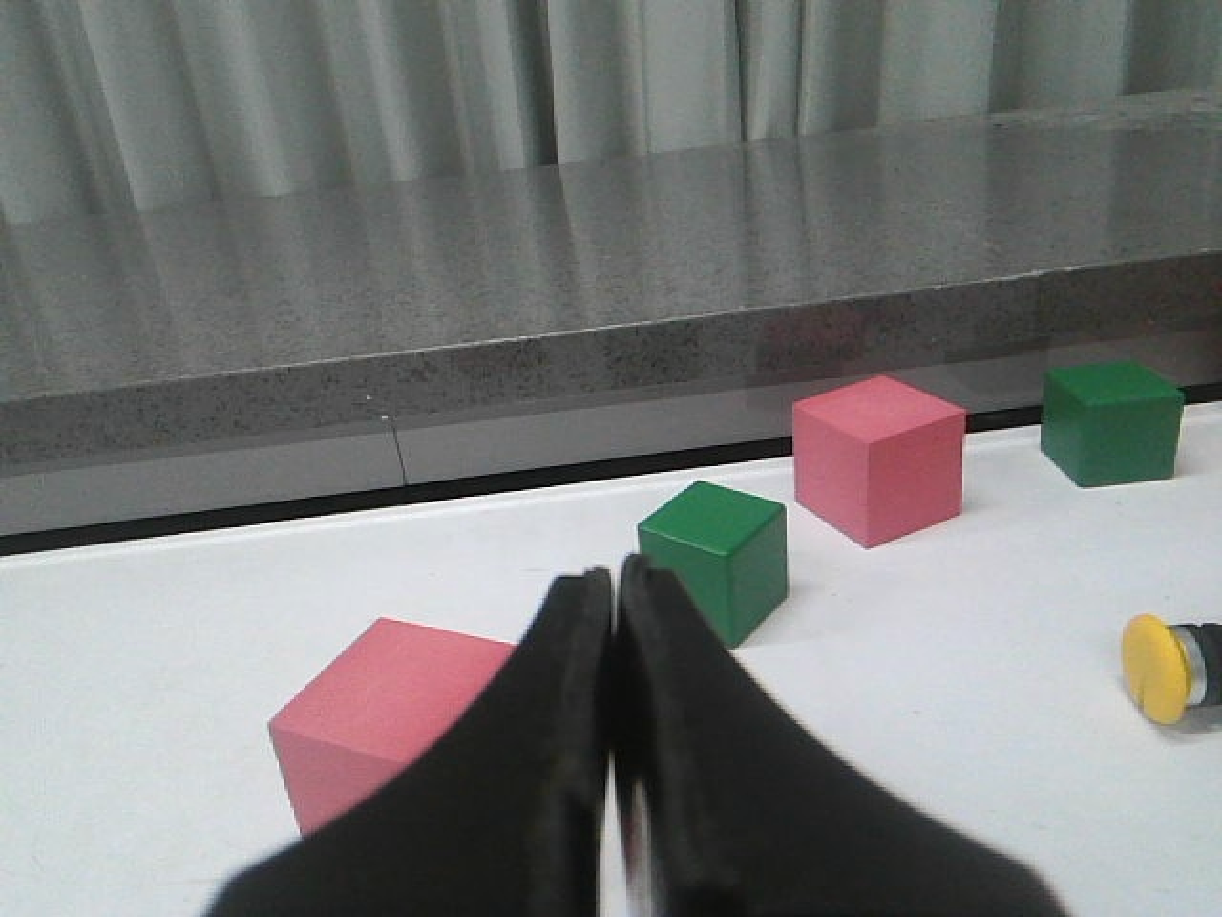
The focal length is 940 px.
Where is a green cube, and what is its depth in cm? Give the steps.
Location: (718, 535)
Endpoints: (680, 494), (779, 602)
Size in pixels = √((779 − 680)² + (602 − 494)²) = 147 px
Physical size ≈ 6.6 cm
Depth = focal length × physical size / size in pixels = 940 × 6.6 / 147 = 42.2 cm
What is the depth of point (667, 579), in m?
0.113
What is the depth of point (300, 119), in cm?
107.3
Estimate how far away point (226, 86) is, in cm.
104.4
